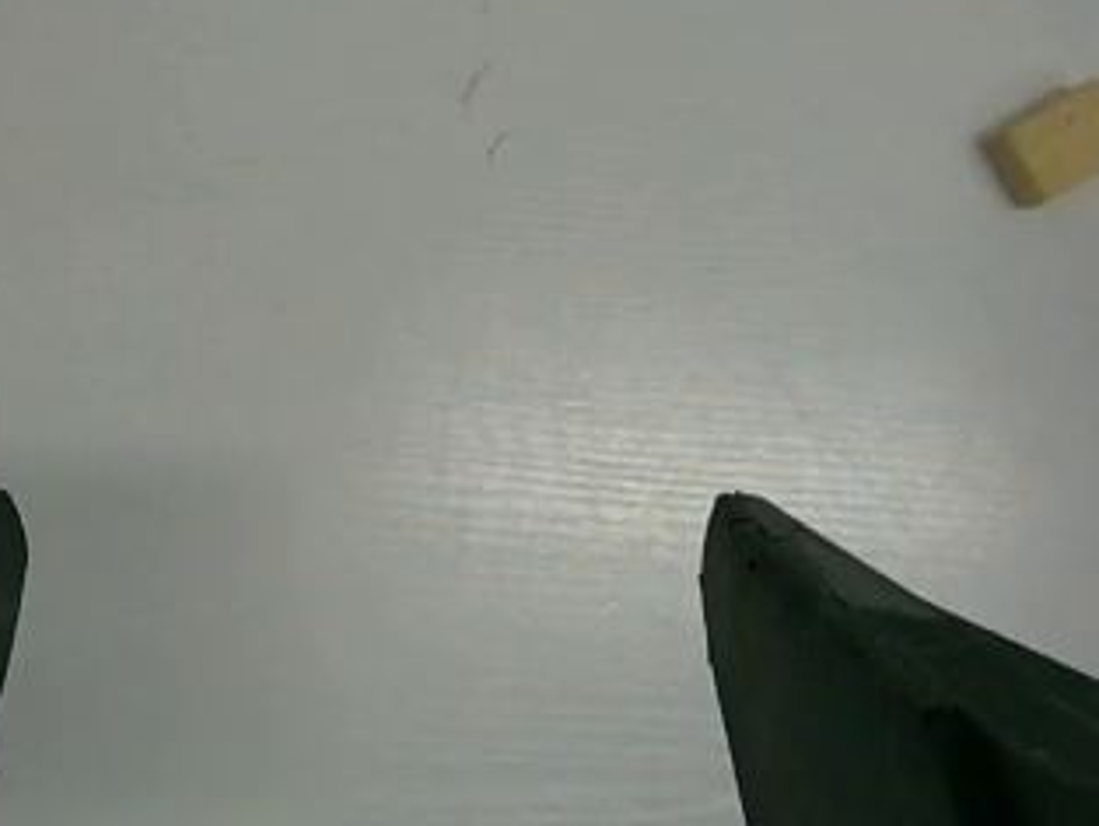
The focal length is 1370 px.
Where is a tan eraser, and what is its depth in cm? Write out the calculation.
Position in the image: (1048, 148)
Opposite edges: (1036, 103), (1082, 181)
Size in pixels = sqrt((1082 - 1036)^2 + (181 - 103)^2) = 91 px
Actual size ≈ 2.4 cm
Depth = focal length * actual size / size in pixels = 1370 * 2.4 / 91 = 36.1 cm
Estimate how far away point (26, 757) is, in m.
0.320
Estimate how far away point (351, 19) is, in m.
0.344
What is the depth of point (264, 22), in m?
0.341
